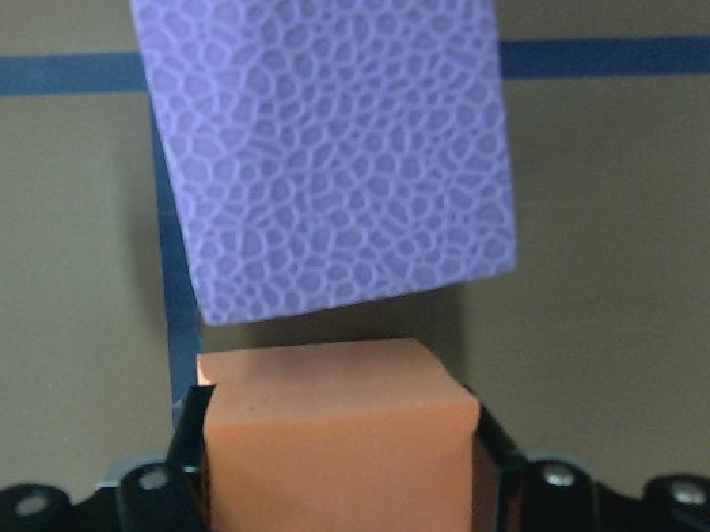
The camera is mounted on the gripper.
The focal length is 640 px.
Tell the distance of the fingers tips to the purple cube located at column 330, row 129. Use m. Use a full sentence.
The purple cube located at column 330, row 129 is located 0.079 m from the end effector's fingertips.
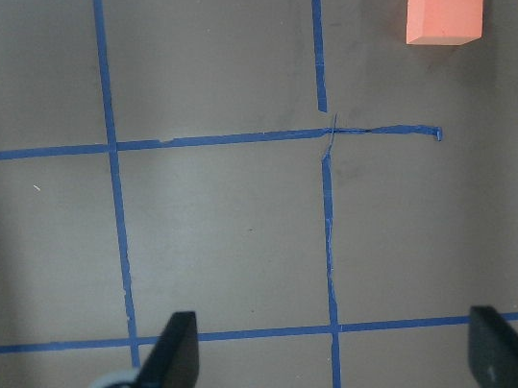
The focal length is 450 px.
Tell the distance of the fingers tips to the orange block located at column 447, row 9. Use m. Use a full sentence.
The orange block located at column 447, row 9 is located 0.370 m from the end effector's fingertips.
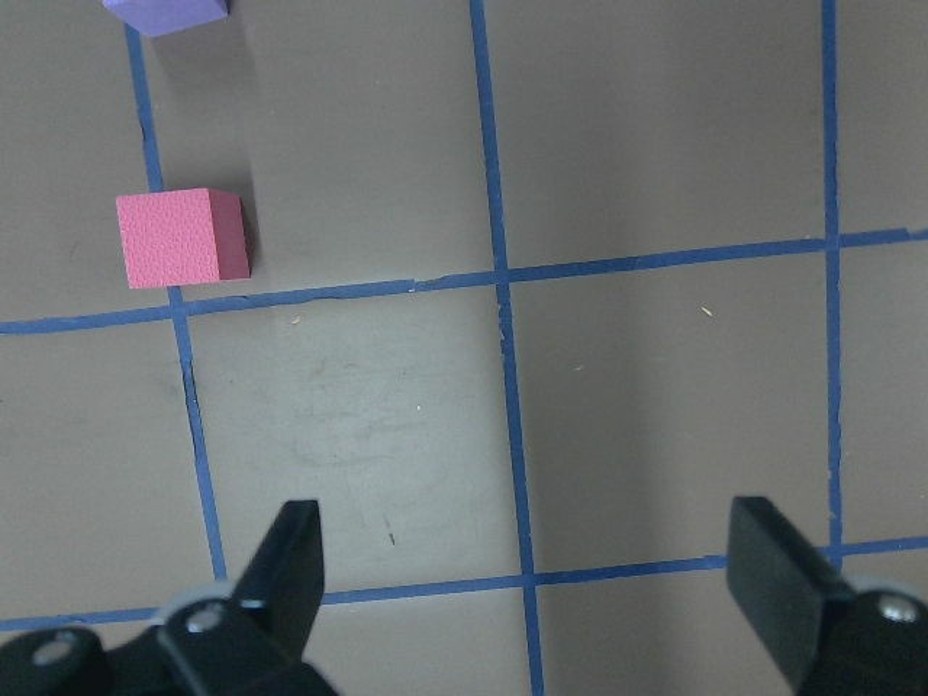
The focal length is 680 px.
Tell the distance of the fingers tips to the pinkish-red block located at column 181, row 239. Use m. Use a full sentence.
The pinkish-red block located at column 181, row 239 is located 0.354 m from the end effector's fingertips.
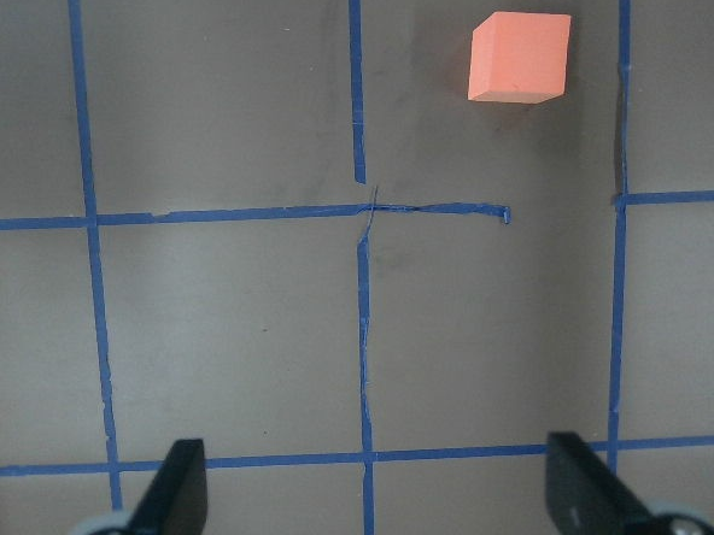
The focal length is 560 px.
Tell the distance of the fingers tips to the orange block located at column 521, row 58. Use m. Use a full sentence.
The orange block located at column 521, row 58 is located 0.366 m from the end effector's fingertips.
